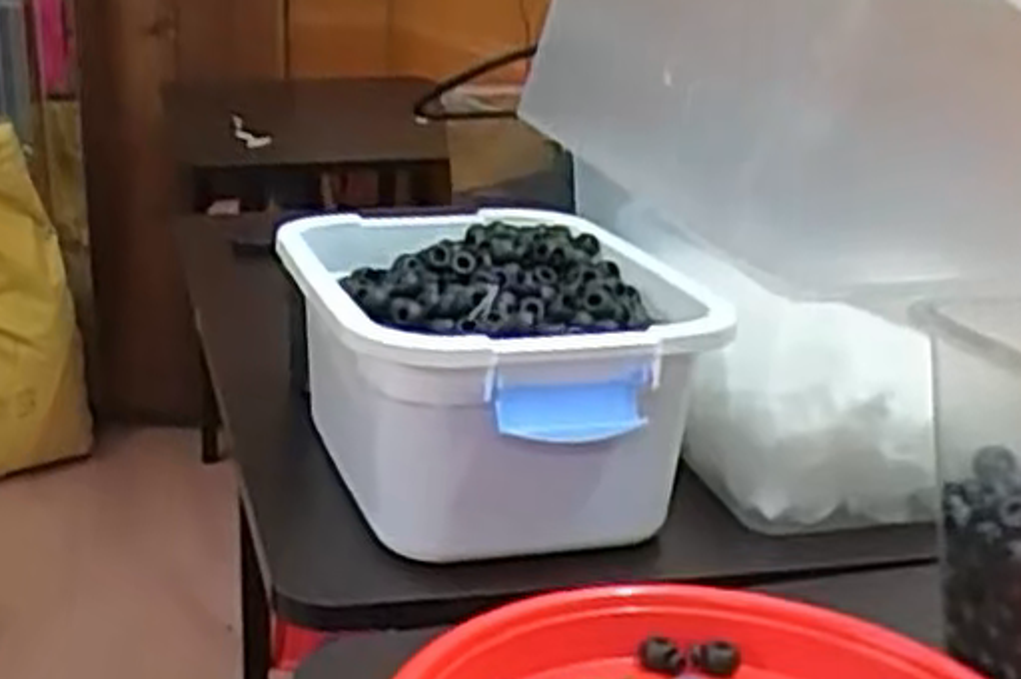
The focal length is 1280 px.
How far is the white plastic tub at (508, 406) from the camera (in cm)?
69.1
